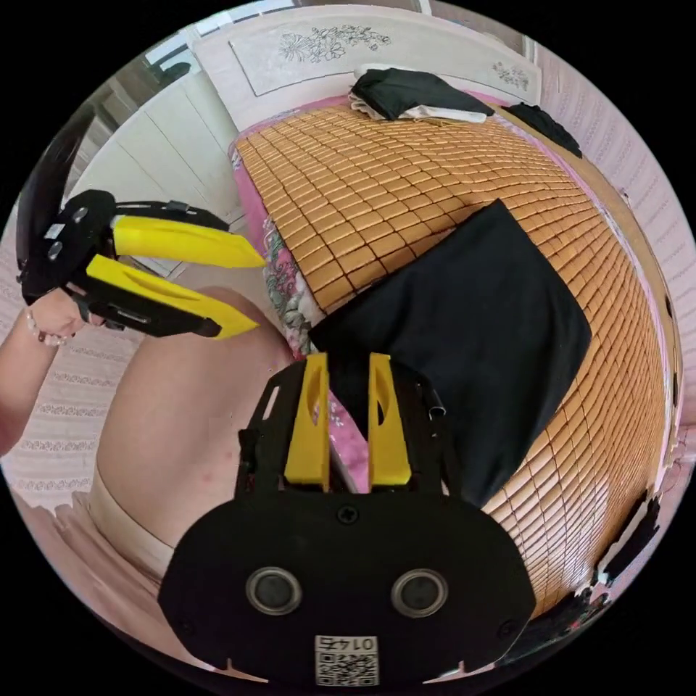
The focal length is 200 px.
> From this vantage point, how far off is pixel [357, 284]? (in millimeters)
Roughly 121 mm from the viewpoint.
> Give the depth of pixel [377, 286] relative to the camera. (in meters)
0.117 m from the camera.
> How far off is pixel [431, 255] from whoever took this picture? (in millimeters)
Pixel [431, 255] sits about 122 mm away.
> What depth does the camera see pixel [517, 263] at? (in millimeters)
Approximately 120 mm.
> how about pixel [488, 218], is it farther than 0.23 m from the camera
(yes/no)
No.
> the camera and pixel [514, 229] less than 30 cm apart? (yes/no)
Yes.
